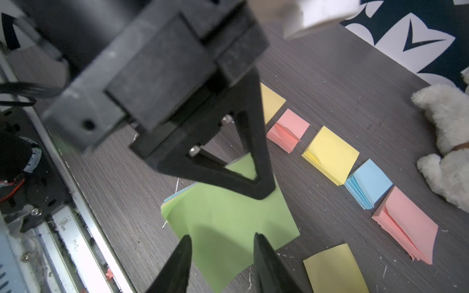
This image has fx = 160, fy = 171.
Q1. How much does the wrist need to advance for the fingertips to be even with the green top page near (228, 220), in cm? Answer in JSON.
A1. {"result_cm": 1.7}

